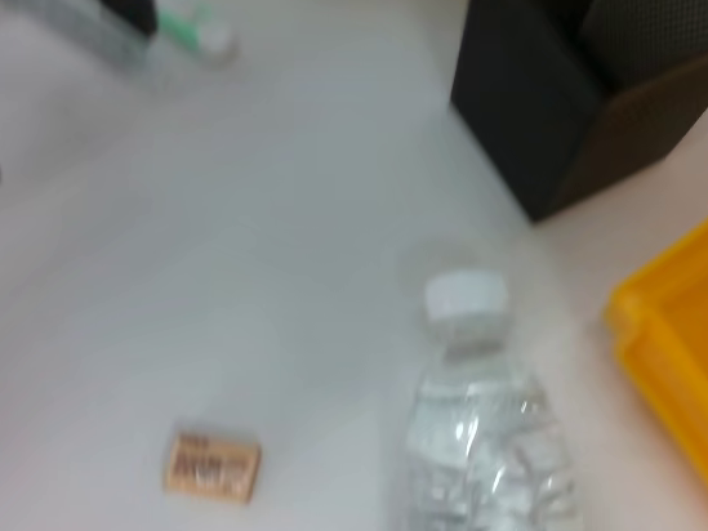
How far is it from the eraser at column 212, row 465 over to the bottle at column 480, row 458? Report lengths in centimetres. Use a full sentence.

The direct distance between the eraser at column 212, row 465 and the bottle at column 480, row 458 works out to 10.0 cm.

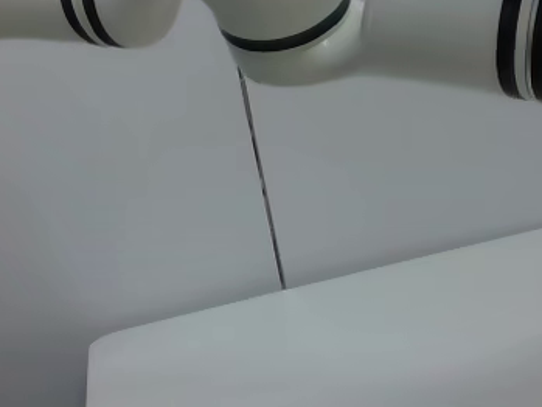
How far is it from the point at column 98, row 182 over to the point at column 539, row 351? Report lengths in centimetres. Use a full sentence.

The direct distance between the point at column 98, row 182 and the point at column 539, row 351 works out to 43.0 cm.

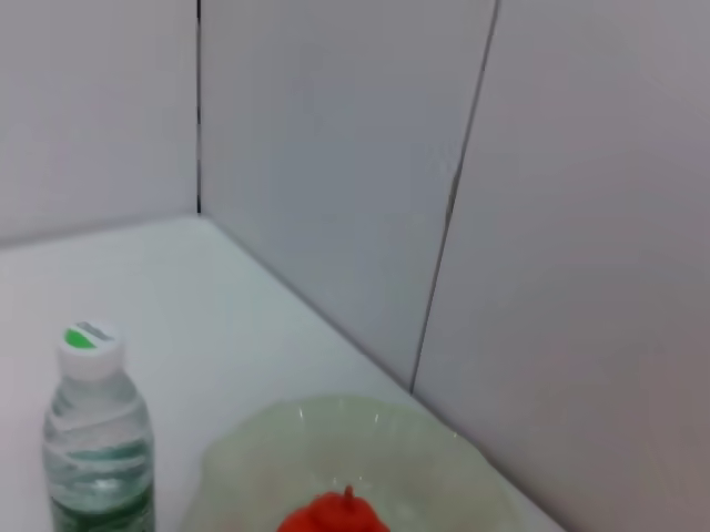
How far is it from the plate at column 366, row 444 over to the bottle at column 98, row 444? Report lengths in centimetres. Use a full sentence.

The direct distance between the plate at column 366, row 444 and the bottle at column 98, row 444 works out to 20.6 cm.

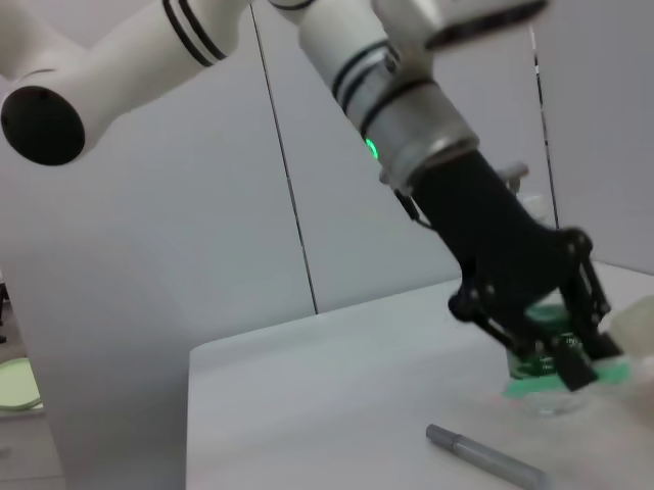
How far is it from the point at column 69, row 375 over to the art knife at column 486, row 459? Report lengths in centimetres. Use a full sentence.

The direct distance between the point at column 69, row 375 and the art knife at column 486, row 459 works out to 62.5 cm.

